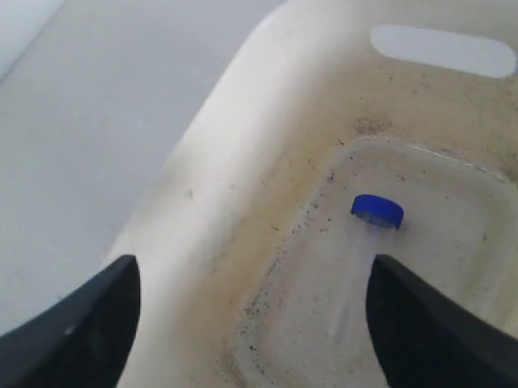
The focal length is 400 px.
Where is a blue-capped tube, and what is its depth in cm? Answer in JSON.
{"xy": [378, 210], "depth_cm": 28.9}
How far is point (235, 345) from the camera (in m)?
0.300
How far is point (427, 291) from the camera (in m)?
0.091
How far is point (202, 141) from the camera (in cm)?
22.4
